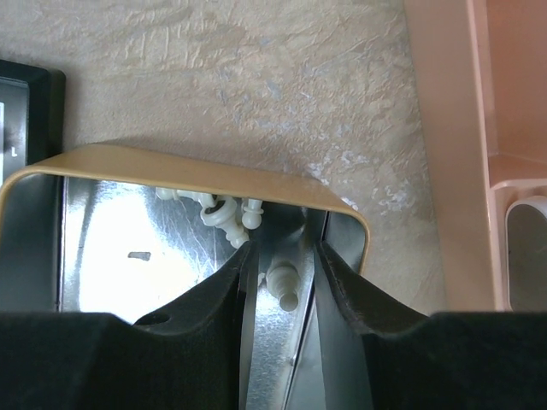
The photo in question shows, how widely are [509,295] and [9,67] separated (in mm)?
223

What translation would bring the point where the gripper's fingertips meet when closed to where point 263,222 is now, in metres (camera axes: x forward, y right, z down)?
(0.019, -0.009, -0.010)

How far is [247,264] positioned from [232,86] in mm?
79

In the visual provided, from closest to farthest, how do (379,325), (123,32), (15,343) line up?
1. (15,343)
2. (379,325)
3. (123,32)

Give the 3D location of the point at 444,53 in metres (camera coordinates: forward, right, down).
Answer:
(0.139, 0.065, -0.058)

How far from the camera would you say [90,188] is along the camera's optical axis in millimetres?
156

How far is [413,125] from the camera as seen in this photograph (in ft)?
0.561

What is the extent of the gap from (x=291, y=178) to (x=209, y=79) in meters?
0.053

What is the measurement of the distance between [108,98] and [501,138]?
0.556ft

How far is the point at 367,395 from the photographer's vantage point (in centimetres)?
5.8

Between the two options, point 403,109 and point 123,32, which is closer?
point 123,32

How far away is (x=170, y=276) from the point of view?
6.73 inches

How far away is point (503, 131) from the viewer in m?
0.160

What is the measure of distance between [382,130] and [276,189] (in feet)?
0.228

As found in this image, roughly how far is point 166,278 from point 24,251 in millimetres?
56

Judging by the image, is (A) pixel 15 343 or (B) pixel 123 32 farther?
(B) pixel 123 32

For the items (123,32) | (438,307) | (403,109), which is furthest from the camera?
(438,307)

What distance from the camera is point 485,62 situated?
0.159 meters

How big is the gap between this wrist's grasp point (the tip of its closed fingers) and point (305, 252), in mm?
29

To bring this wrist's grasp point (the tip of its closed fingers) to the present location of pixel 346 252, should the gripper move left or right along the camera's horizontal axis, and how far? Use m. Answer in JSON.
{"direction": "right", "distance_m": 0.024}

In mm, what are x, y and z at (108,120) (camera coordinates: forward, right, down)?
(153, -66, -34)

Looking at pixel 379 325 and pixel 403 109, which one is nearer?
pixel 379 325

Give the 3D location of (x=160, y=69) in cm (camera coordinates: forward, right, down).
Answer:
(15.1, -4.5, -5.4)

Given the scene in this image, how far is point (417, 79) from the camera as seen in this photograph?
163 millimetres

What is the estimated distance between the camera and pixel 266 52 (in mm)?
155

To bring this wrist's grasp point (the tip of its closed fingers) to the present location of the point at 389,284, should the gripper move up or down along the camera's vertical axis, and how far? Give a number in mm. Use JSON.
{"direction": "down", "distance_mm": 24}

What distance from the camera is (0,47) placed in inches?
5.58
